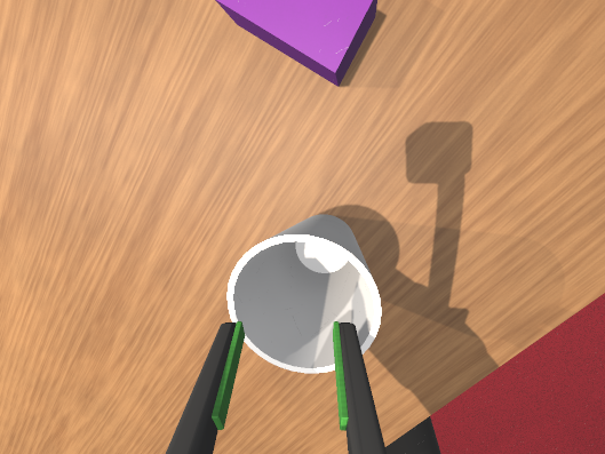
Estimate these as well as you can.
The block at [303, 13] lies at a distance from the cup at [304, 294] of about 15.4 cm.
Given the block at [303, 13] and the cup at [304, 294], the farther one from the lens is the cup.
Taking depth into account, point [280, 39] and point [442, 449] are 160.7 cm apart.
